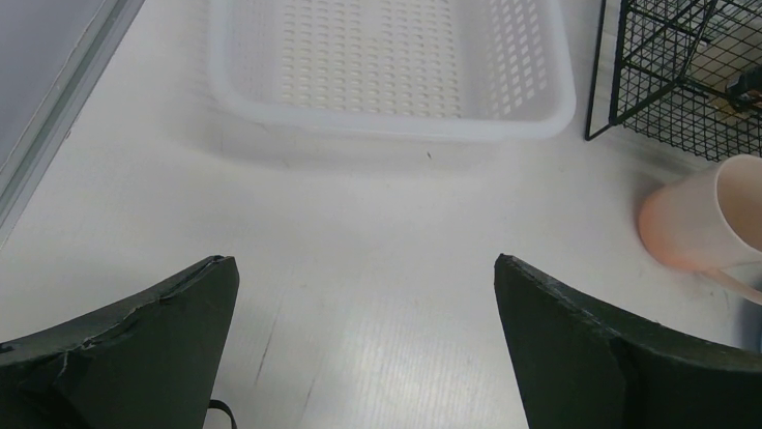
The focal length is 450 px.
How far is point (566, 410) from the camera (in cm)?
9.3
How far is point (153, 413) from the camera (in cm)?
9.4
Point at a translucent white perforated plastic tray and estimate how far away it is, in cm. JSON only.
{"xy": [400, 46], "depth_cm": 44.6}
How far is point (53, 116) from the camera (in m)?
0.400
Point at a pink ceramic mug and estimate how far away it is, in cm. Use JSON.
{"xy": [720, 219], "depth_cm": 34.0}
